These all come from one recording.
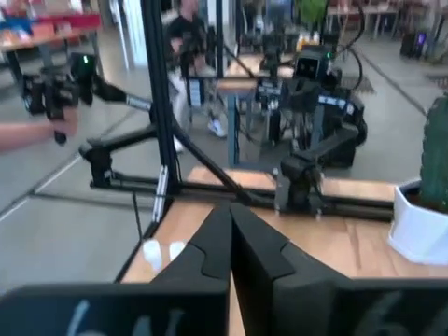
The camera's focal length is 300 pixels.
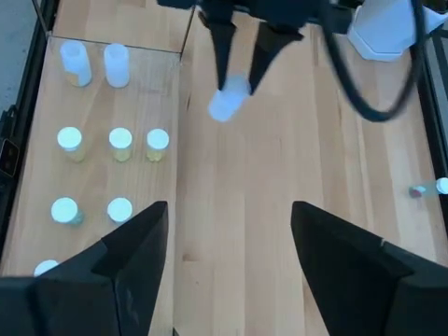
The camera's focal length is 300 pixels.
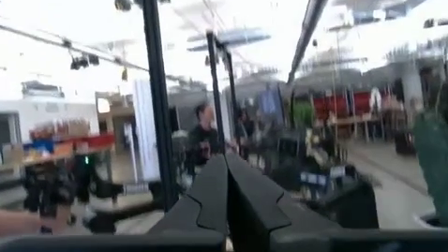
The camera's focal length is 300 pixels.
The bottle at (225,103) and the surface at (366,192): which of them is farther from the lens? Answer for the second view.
the surface at (366,192)
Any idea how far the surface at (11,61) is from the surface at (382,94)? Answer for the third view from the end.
5.09m
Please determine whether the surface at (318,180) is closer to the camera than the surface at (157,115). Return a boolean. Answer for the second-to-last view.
false
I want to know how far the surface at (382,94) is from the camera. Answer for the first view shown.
4.14m
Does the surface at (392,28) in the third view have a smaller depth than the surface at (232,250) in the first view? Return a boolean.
false
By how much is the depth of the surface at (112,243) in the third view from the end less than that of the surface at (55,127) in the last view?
2.33m
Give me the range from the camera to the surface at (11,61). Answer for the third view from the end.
3.98m
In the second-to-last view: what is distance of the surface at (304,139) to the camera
0.55m
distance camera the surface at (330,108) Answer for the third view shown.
4.71m
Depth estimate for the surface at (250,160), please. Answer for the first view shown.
2.52m
